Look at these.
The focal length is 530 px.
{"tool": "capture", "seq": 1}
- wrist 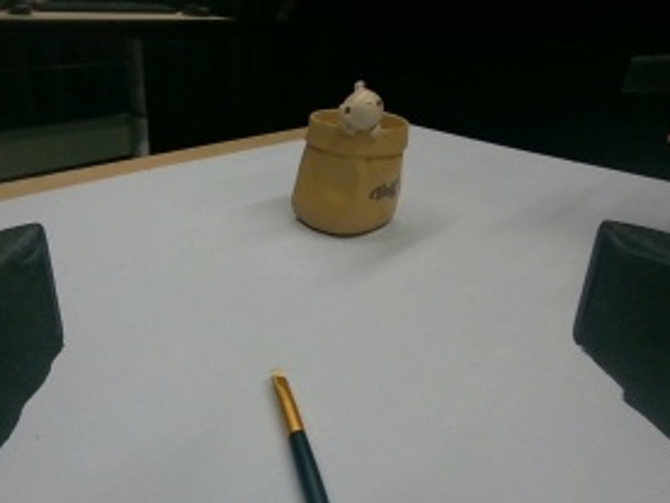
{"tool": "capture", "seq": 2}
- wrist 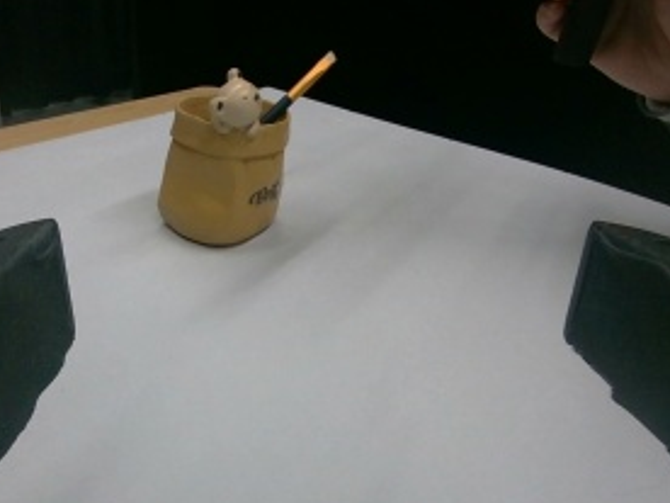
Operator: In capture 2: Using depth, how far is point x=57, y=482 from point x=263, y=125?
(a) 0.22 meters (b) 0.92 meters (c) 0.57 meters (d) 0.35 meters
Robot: (a)
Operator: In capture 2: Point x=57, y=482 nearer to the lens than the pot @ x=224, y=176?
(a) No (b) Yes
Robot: (b)
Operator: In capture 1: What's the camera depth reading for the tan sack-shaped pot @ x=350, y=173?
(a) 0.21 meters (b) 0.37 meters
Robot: (b)
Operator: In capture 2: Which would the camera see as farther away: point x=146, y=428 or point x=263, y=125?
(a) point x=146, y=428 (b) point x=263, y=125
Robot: (b)
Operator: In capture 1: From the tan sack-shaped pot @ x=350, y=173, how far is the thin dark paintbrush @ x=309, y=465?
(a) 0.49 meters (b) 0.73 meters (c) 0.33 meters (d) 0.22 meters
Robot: (d)
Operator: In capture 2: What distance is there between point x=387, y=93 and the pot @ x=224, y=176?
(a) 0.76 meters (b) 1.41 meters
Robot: (a)
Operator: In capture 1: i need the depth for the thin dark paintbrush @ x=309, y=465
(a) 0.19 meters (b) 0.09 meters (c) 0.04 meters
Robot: (a)
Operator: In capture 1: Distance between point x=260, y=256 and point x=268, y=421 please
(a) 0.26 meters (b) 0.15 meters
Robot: (b)
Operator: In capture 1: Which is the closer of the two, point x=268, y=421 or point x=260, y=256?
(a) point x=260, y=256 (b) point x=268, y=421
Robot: (b)
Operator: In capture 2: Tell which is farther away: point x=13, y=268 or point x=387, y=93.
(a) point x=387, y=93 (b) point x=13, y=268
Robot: (a)
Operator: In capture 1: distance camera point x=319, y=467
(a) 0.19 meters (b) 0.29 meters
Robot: (a)
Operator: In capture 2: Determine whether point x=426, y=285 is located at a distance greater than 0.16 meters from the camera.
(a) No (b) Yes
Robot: (b)
